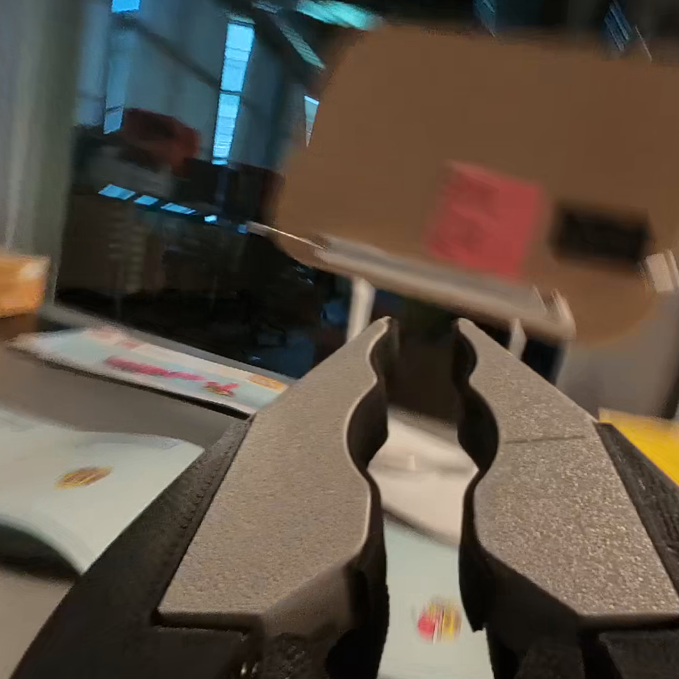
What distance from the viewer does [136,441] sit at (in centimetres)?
35.6

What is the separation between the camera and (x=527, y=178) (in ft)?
1.312

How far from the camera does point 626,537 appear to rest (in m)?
0.066

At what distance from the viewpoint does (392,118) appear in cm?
46.2

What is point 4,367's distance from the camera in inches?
18.44

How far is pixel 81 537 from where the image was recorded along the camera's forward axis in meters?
0.248

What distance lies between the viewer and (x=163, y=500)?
0.085 m

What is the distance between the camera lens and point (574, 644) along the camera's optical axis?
5.4 centimetres

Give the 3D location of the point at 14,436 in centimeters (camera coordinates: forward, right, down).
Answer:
(35.4, -19.2, 6.2)

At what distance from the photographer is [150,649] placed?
6.3cm
